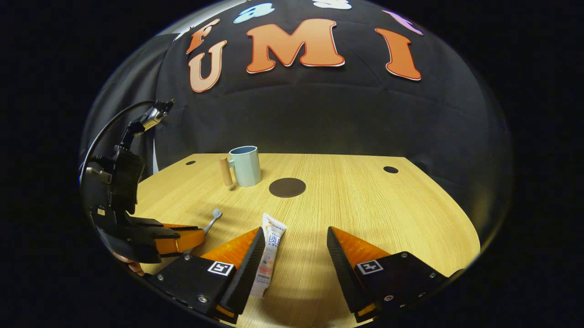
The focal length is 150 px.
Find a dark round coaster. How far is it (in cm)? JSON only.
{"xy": [286, 187], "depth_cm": 35.2}
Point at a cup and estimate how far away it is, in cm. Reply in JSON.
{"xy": [244, 162], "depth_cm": 33.5}
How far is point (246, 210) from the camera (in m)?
0.28
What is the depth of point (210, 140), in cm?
65.1
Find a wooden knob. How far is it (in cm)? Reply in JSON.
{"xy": [224, 163], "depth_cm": 30.7}
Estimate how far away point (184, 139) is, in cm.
68.1
